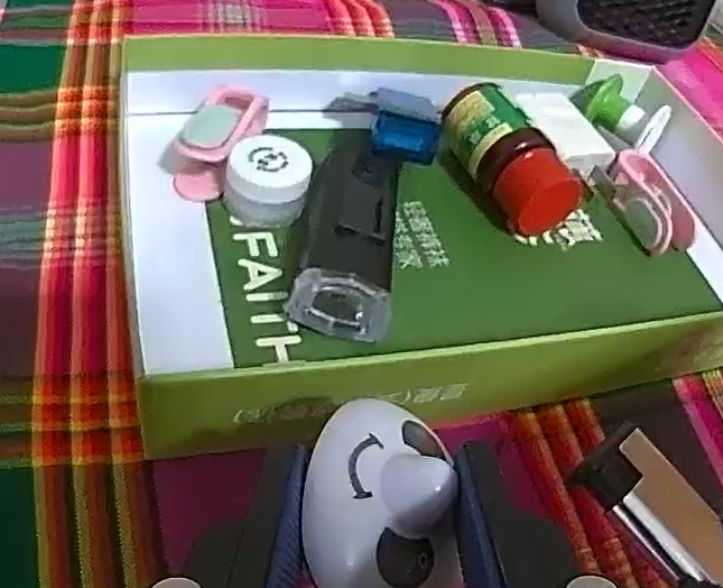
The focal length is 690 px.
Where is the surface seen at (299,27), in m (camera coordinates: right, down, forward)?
(-0.030, -0.130, 0.319)

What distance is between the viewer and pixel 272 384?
0.147m

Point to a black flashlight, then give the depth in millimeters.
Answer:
(348, 240), 194 millimeters

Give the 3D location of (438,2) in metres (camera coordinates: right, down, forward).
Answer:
(0.043, -0.163, 0.361)

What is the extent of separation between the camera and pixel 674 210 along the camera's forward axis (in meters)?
0.256

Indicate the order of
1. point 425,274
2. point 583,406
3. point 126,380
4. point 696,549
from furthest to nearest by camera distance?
1. point 425,274
2. point 583,406
3. point 126,380
4. point 696,549

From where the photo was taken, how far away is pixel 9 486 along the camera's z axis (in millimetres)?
148

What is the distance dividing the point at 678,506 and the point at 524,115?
15.3 cm

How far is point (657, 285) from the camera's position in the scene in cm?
24.3

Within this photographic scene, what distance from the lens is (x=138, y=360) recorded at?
0.137 metres

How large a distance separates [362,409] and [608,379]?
10.2 cm

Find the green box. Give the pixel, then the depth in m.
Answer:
(465, 358), 0.160 m

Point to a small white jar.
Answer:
(269, 173)

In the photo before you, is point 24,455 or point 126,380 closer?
point 24,455

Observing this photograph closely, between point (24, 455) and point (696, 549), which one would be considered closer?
point (696, 549)

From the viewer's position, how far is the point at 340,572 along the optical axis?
0.352ft

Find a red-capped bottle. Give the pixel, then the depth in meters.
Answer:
[510, 162], 0.231 meters

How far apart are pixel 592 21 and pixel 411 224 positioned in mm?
204

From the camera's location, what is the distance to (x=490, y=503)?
3.92 inches

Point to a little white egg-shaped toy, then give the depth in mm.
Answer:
[381, 521], 108 mm

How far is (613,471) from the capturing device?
5.51 inches

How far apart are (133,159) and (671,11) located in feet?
1.009
